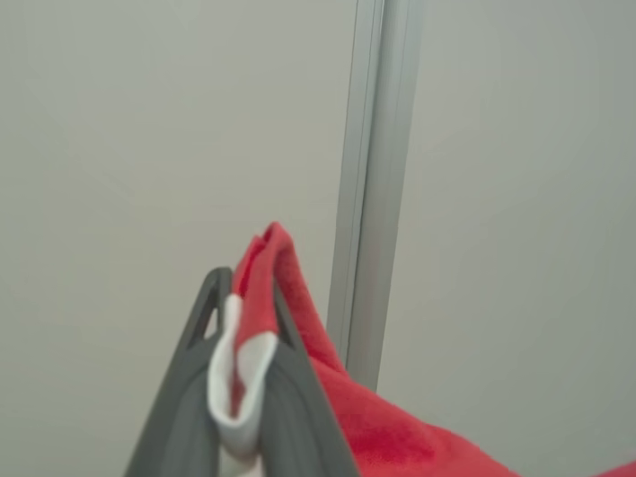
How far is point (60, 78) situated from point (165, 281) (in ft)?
0.608

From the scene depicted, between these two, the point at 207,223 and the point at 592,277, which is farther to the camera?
the point at 592,277

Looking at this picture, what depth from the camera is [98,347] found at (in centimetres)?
35.4

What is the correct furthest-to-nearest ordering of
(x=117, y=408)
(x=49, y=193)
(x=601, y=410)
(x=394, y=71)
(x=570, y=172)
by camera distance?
1. (x=601, y=410)
2. (x=570, y=172)
3. (x=394, y=71)
4. (x=117, y=408)
5. (x=49, y=193)

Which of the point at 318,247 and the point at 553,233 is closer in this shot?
the point at 318,247

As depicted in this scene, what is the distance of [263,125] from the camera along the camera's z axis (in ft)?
1.287

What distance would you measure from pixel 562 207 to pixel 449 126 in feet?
0.583

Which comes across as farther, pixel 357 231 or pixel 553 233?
pixel 553 233

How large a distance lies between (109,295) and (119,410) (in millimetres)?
106

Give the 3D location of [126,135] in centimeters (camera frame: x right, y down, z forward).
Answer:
(-15.7, -8.6, 34.5)

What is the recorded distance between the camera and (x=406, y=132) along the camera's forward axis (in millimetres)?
450

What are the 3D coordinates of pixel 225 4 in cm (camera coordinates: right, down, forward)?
(-7.8, -19.8, 36.7)

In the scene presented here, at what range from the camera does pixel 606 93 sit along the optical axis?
1.759 feet

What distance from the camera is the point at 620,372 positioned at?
624mm

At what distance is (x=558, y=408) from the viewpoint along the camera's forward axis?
0.588 meters

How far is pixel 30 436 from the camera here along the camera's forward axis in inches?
13.37

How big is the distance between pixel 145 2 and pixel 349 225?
0.264 m

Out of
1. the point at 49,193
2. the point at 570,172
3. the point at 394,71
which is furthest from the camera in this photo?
the point at 570,172

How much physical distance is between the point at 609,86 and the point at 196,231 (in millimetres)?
484

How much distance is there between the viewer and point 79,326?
0.345 meters

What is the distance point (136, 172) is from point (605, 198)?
527 millimetres

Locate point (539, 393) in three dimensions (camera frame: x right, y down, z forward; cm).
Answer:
(26.6, 18.8, 57.0)

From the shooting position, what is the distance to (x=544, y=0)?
0.486m
